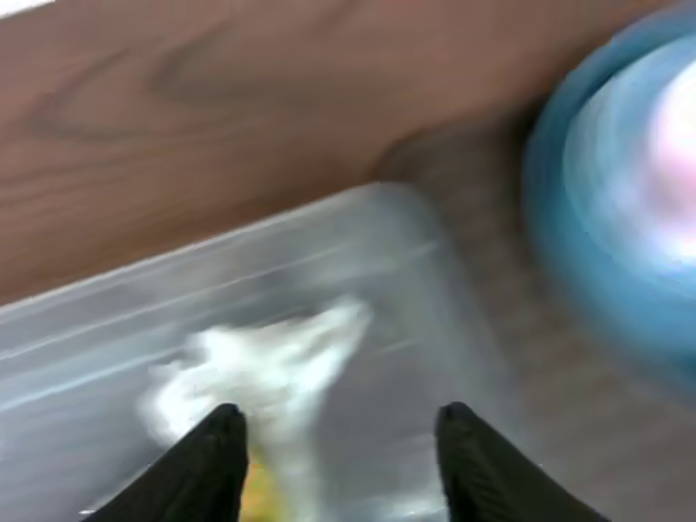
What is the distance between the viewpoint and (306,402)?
0.225 metres

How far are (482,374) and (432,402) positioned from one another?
2.9 centimetres

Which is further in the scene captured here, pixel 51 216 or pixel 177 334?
pixel 51 216

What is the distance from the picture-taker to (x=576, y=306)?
0.780 feet

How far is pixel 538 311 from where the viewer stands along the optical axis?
239 millimetres

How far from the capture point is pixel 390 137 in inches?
10.94

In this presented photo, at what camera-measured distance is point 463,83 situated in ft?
0.936

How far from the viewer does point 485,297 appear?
0.795 feet

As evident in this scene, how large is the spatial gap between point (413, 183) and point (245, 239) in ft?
0.326

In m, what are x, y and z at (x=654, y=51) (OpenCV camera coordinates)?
(0.142, -0.097, 0.219)

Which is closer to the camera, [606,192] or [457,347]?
[606,192]

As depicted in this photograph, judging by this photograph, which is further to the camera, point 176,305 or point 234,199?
point 234,199

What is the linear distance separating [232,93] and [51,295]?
0.529 ft

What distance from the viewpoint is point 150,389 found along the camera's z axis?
0.783 ft

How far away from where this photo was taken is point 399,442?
22.2 cm

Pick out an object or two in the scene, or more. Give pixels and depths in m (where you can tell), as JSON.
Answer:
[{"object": "clear tub", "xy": [60, 361]}, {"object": "white napkin", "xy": [268, 369], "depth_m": 0.218}]

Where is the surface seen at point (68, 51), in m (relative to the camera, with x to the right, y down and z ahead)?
(-0.191, -0.144, 0.315)

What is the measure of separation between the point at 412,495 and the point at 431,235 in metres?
0.128
